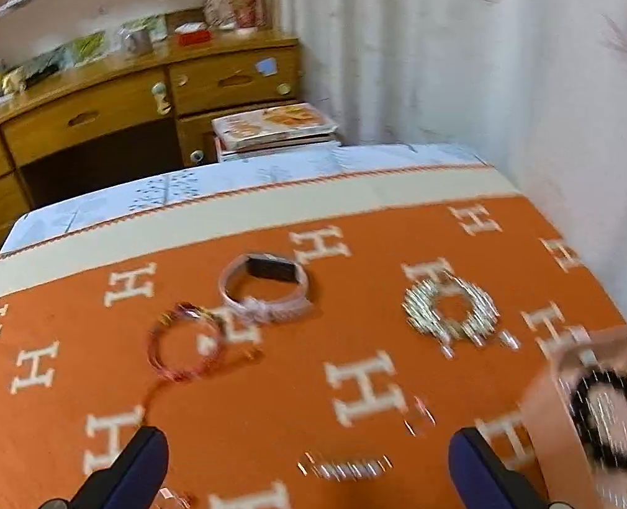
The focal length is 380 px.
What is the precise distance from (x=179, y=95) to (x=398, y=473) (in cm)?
98.5

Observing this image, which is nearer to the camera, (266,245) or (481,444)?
(481,444)

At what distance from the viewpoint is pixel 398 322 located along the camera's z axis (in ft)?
0.91

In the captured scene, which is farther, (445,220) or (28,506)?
(445,220)

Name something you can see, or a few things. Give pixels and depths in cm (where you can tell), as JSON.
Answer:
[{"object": "black bead bracelet", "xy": [609, 420]}, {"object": "pink watch", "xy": [269, 284], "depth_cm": 30.8}, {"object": "small ring", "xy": [424, 414]}, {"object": "pearl bar pin", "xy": [347, 467], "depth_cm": 19.6}, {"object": "red cord bracelet", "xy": [184, 342]}, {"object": "silver beaded bracelet", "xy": [451, 309]}]

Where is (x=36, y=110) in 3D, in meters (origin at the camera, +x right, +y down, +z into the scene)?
(-0.719, -0.431, 0.772)

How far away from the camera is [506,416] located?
21.7 centimetres

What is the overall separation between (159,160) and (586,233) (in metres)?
1.05

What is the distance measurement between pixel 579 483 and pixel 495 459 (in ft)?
0.46

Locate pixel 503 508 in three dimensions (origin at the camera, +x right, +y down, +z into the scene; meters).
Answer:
(0.045, 0.056, 0.065)

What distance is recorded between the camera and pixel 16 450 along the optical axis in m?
0.19

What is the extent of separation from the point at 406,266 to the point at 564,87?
0.27 metres

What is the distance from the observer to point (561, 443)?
0.555 feet

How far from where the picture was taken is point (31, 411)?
21.4 centimetres

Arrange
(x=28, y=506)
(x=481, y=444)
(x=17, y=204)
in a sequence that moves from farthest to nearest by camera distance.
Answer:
1. (x=17, y=204)
2. (x=28, y=506)
3. (x=481, y=444)

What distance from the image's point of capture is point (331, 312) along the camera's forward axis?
11.26 inches

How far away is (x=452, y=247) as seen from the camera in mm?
345

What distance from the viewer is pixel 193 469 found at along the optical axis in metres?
0.19
